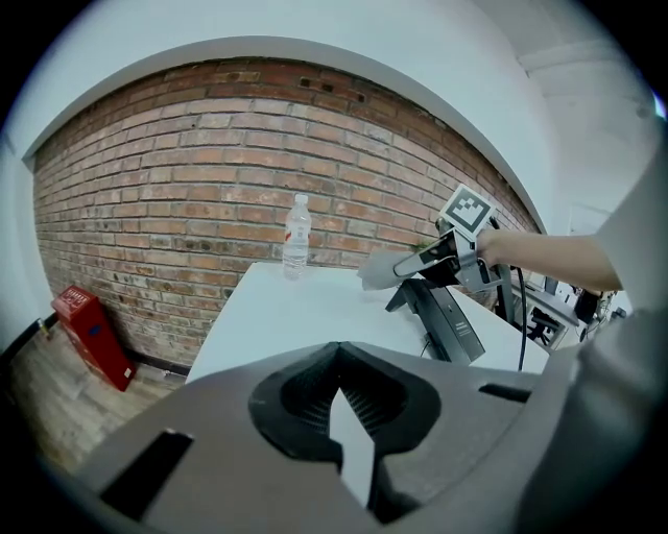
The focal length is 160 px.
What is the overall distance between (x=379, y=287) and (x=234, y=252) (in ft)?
1.555

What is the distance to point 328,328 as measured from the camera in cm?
28.4

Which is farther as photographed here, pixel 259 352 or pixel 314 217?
pixel 314 217

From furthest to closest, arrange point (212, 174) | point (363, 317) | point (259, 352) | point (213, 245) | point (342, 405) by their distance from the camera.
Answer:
point (213, 245) → point (212, 174) → point (363, 317) → point (259, 352) → point (342, 405)

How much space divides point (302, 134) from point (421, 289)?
0.550m

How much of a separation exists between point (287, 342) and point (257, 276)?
9.77 inches

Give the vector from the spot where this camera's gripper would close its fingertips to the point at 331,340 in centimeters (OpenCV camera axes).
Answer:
(-1.5, 7.5, 14.6)

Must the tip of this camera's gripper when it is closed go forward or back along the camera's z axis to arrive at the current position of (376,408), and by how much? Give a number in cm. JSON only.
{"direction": "back", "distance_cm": 4.2}

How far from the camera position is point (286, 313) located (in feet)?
0.983

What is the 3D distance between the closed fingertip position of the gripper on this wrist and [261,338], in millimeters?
184

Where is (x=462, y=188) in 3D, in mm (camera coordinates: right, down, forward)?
(194, -119, 189)

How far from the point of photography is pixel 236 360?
178 millimetres

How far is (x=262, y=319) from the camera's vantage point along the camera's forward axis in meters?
0.267

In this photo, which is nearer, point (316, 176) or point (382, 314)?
point (382, 314)

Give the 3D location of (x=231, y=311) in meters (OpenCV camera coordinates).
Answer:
(-0.200, 0.087, 0.264)

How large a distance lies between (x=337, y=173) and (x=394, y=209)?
0.250 m

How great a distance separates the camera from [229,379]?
0.182 feet

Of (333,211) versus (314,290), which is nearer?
(314,290)

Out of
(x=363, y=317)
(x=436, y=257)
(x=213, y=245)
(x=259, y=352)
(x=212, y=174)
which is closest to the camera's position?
(x=259, y=352)

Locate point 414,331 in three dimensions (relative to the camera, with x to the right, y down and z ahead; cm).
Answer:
(17.1, 14.2, 30.7)

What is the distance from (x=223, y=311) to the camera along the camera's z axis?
0.259m

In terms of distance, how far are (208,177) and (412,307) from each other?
665mm

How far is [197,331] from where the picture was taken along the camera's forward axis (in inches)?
21.46

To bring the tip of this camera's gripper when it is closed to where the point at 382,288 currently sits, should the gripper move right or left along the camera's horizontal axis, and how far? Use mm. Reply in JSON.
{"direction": "right", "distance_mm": 91}

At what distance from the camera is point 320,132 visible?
1.365ft

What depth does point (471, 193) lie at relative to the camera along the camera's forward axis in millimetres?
181

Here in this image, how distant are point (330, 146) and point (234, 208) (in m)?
0.366
